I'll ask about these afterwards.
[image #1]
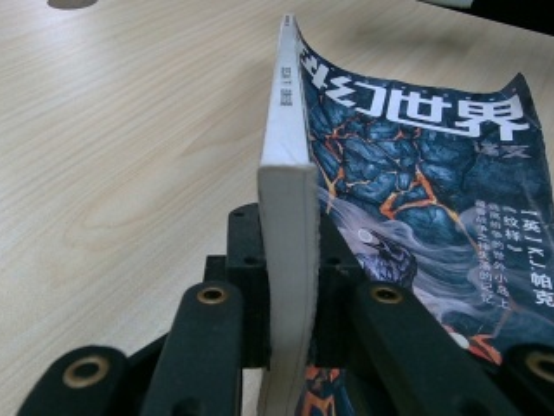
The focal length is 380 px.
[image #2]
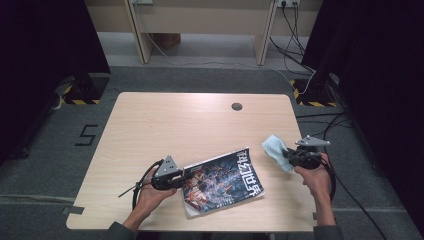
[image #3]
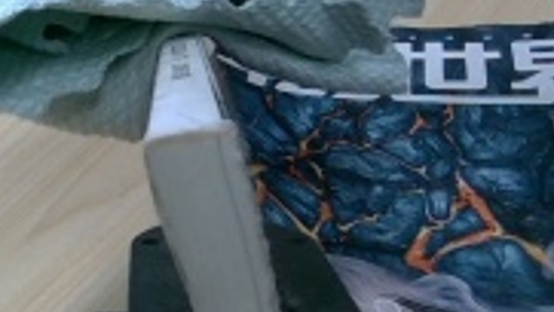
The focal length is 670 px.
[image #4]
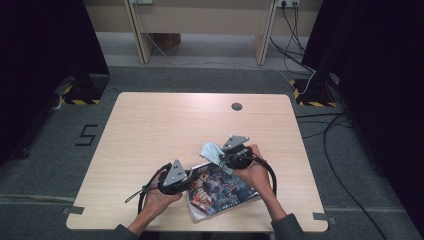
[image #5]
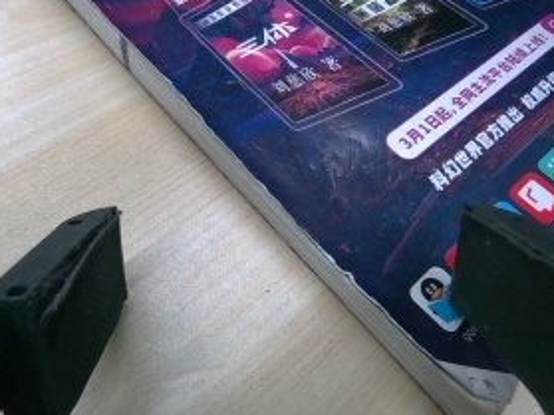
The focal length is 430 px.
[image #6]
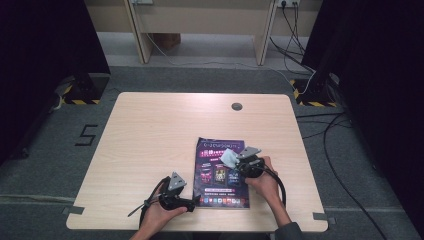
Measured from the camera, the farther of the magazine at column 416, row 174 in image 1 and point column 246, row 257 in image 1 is the magazine at column 416, row 174 in image 1.
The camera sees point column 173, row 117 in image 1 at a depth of 9.9 inches.
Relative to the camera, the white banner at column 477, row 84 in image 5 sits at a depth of 5.6 inches.
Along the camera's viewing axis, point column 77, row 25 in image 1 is 13.1 inches out.
